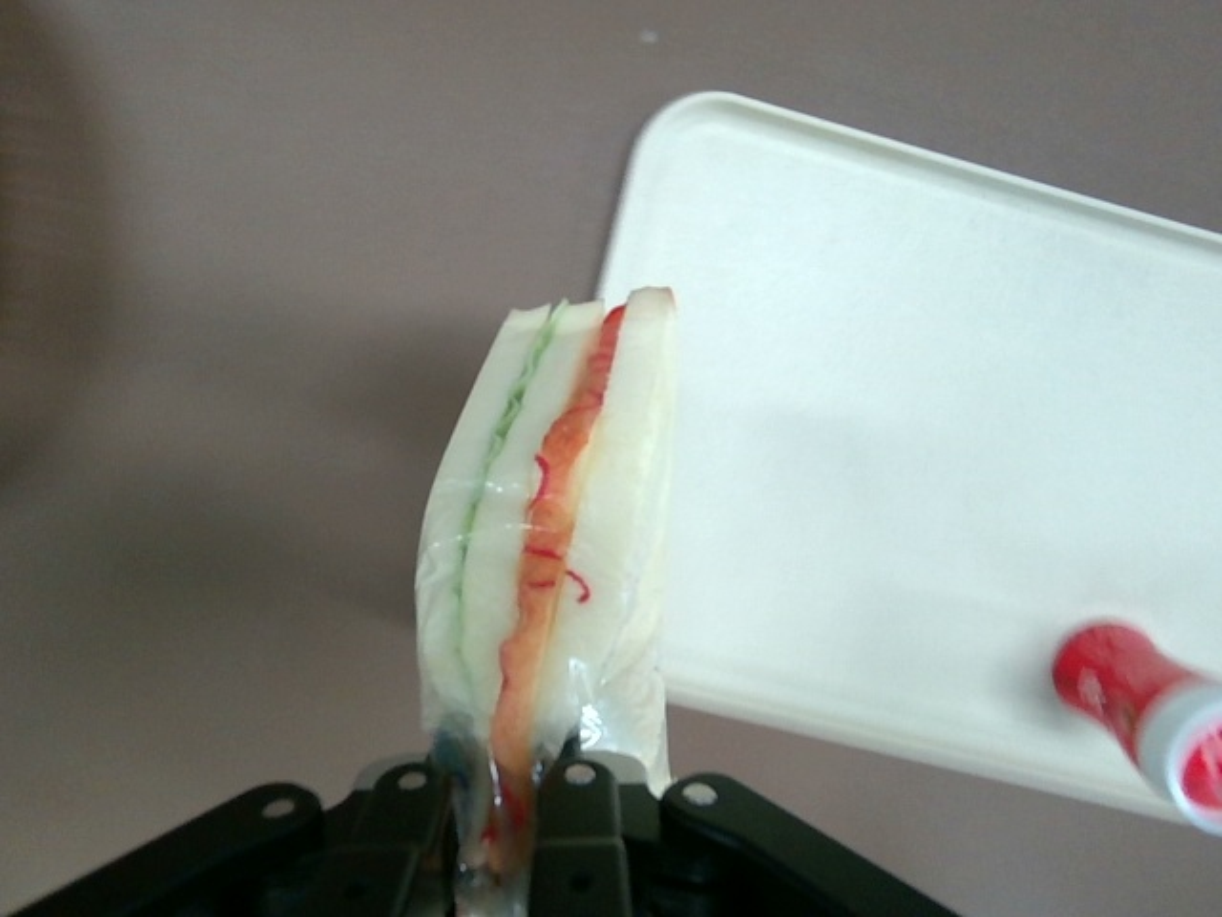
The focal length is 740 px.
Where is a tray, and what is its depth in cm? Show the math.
Location: (948, 457)
Edges: (847, 741), (983, 169)
Size in pixels = √((983 - 847)² + (741 - 169)²) = 588 px
Real size ≈ 27.4 cm
Depth = focal length · real size / size in pixels = 740 · 27.4 / 588 = 34.5 cm
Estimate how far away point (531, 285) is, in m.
0.329
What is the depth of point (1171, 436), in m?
0.337
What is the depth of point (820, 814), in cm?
38.2
